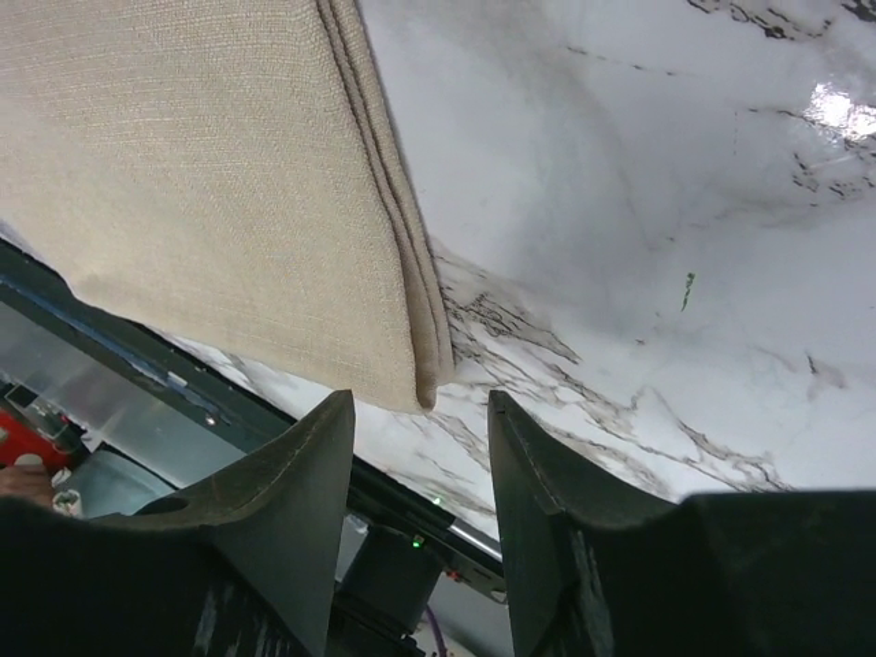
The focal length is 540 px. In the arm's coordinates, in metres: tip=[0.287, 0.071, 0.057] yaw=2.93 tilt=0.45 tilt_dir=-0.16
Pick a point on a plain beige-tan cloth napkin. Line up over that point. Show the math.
Plain beige-tan cloth napkin: at (201, 170)
Going straight down, the gripper lands at: (482, 295)
Error right in the image ≈ -0.110 m
Error up in the image ≈ 0.016 m
Image right, in the arm's axes = (cos(yaw), sin(yaw)) = (cos(2.93), sin(2.93)) = (-0.978, 0.210)
Image up, in the arm's axes = (-sin(yaw), cos(yaw)) = (-0.210, -0.978)
Move = error right × image right + error up × image up = -0.110 × (-0.978, 0.210) + 0.016 × (-0.210, -0.978) = (0.104, -0.039) m
New position = tip + move = (0.287, 0.071) + (0.104, -0.039) = (0.391, 0.032) m
Distance to move = √(0.104² + (-0.039)²) = 0.111 m
Lined up before the move (within 0.02 m)? 0.111 ≥ 0.02, so no
